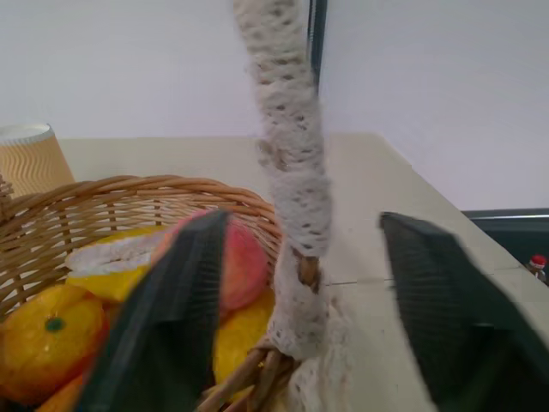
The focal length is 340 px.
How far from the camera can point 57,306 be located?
0.614ft

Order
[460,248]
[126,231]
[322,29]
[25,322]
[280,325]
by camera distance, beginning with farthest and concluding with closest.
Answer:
[322,29], [126,231], [25,322], [280,325], [460,248]

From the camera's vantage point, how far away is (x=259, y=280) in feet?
0.678

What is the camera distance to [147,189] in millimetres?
256

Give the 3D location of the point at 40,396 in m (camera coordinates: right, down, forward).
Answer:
(-0.118, 0.099, 0.173)

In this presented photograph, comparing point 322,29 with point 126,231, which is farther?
point 322,29

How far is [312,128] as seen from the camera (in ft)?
0.277

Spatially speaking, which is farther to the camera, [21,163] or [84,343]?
[21,163]

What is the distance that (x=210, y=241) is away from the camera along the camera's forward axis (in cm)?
8.2

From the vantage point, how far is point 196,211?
0.859 ft

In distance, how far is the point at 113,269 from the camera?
0.224m

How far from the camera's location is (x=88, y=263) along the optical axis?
22.5 centimetres

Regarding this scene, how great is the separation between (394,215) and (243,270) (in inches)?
4.75

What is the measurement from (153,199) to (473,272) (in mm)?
230

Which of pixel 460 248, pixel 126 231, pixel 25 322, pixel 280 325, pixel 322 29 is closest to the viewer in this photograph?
pixel 460 248

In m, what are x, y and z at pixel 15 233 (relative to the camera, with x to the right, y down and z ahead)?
(-0.167, 0.018, 0.220)

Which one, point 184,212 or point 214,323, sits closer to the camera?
point 214,323

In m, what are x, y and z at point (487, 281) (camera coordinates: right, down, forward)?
(0.044, 0.015, 0.067)

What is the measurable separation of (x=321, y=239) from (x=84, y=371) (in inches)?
6.51

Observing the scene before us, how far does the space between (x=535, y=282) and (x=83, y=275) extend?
1.204ft

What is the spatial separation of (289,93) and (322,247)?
41 millimetres

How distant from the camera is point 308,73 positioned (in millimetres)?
82

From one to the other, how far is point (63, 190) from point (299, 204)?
0.688 ft
